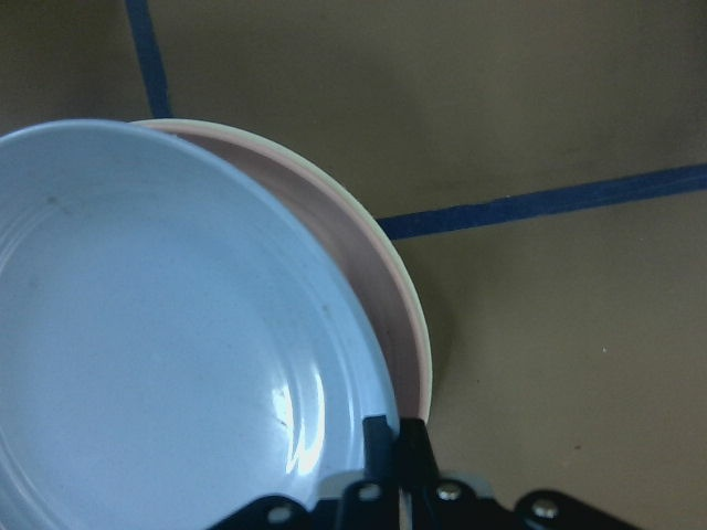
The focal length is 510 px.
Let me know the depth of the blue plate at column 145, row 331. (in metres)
Approximately 0.195 metres.
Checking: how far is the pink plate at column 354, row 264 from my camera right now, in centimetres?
Estimated at 20.0 centimetres.
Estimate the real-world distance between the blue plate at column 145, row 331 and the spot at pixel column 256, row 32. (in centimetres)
I'd say 12.6 centimetres.
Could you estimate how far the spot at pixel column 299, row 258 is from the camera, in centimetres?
The depth is 17.8 centimetres.
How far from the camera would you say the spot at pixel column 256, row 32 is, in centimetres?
20.5 centimetres.
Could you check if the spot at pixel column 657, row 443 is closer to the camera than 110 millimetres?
Nope.
